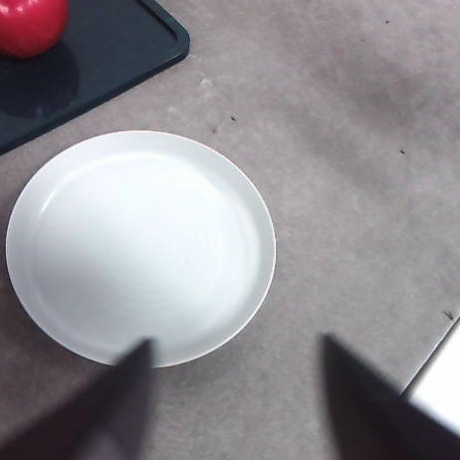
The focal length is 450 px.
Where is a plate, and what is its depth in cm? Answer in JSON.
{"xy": [141, 234], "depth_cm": 34.0}
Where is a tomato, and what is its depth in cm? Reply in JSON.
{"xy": [19, 29], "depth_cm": 34.9}
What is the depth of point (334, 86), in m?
0.459
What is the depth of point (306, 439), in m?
0.303
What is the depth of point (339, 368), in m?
0.099
